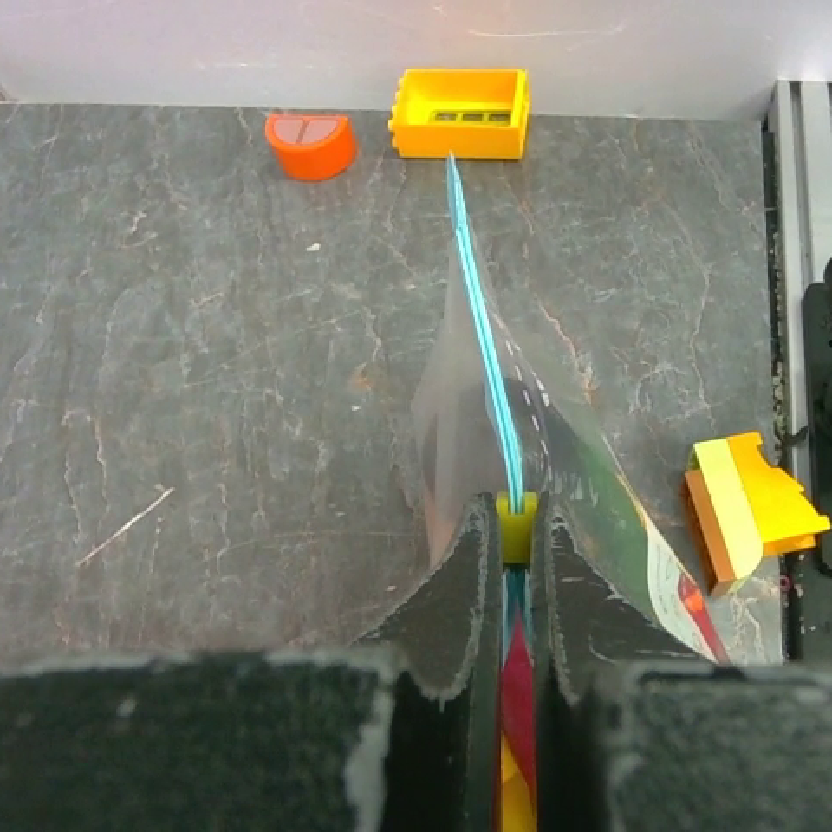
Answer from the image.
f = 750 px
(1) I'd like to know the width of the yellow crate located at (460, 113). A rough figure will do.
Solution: ~10 cm.
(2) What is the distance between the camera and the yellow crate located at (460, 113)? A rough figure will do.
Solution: ~60 cm.
